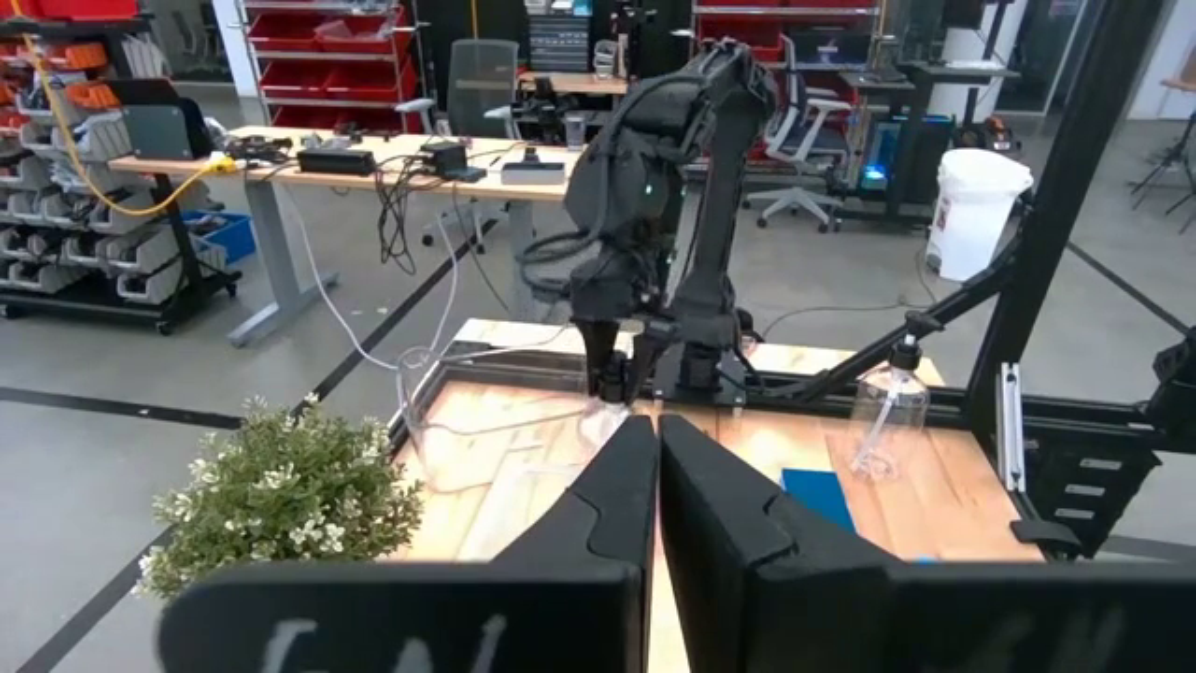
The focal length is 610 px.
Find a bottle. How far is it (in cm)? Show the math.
Position in the image: (890, 408)
Edges: (875, 479), (910, 313)
Apparent size = √((910 − 875)² + (479 − 313)²) = 170 px
Actual size ≈ 20.2 cm
Depth = focal length × actual size ÷ apparent size = 610 × 20.2 ÷ 170 = 72.5 cm
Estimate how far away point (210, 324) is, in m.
2.782
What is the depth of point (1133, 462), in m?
0.761
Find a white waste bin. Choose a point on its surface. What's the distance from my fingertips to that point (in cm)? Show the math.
Where the fingertips would meet: pixel (658, 447), depth ≈ 11.0 cm
White waste bin: pixel (985, 178), depth ≈ 295.0 cm
Ahead = object depth − fingertip depth = 295.0 − 11.0 = 284.0 cm
Right of the fingertips ≈ 187.5 cm
Down from the fingertips ≈ -82.3 cm
Distance = √(ahead² + right² + down²) = √(284.0² + 187.5² + (-82.3)²) = 350.1 cm
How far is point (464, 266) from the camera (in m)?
3.337
